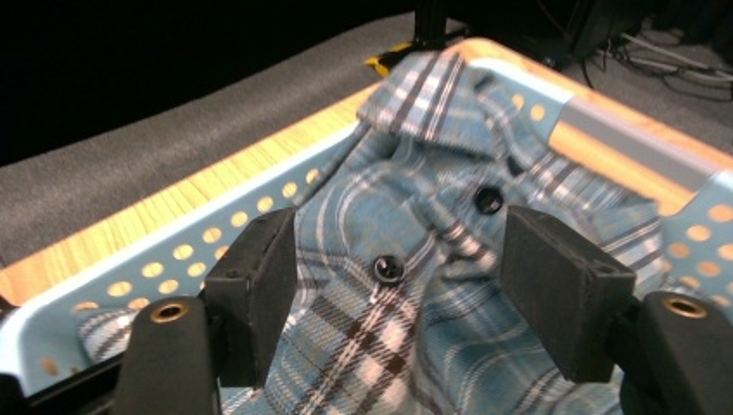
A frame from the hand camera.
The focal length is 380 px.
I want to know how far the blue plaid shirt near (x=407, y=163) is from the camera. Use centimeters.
~16.2 cm
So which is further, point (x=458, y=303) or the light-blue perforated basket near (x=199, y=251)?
the light-blue perforated basket near (x=199, y=251)
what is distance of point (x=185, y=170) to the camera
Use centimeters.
~120.8 cm
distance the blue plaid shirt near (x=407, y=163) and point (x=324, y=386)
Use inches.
~3.7 in
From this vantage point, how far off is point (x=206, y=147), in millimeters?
~1255 mm
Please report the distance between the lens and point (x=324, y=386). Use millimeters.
~108 mm
